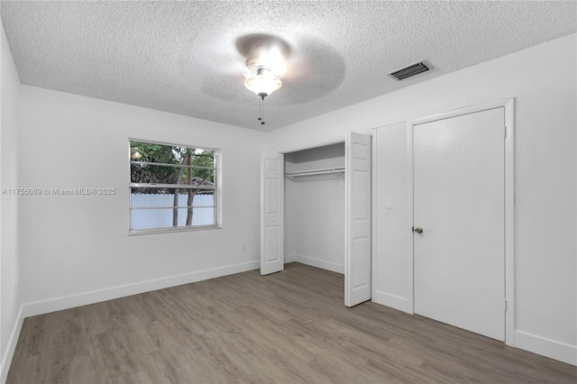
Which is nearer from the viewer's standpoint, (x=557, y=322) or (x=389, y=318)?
(x=557, y=322)

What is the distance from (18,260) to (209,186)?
2540 millimetres

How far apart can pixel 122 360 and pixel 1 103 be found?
2.26 m

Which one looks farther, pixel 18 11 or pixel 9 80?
pixel 9 80

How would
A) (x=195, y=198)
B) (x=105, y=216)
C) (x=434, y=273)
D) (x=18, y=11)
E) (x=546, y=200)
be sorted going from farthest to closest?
1. (x=195, y=198)
2. (x=105, y=216)
3. (x=434, y=273)
4. (x=546, y=200)
5. (x=18, y=11)

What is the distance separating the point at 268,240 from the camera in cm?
489

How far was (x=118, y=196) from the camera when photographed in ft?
12.5

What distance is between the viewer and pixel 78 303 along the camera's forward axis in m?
3.46

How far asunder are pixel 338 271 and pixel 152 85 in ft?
13.3

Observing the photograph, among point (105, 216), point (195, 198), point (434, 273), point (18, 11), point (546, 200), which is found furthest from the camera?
point (195, 198)

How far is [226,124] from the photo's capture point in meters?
4.96

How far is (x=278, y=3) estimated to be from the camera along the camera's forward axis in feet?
6.15

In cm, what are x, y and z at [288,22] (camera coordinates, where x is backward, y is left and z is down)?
(-209, 0, -127)

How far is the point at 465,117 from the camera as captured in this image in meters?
2.84

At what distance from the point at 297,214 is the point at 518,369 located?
160 inches

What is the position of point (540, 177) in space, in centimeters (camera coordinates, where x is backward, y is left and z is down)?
(-240, -218, -13)

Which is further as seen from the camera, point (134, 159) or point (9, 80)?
point (134, 159)

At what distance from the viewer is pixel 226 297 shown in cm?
376

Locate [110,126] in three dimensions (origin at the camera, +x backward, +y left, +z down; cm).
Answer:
(-378, 243, -89)

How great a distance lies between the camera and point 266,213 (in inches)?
191

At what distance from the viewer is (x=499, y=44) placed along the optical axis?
7.92 ft

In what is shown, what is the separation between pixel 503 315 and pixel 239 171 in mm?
4146

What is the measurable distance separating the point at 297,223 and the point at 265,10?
4352 millimetres
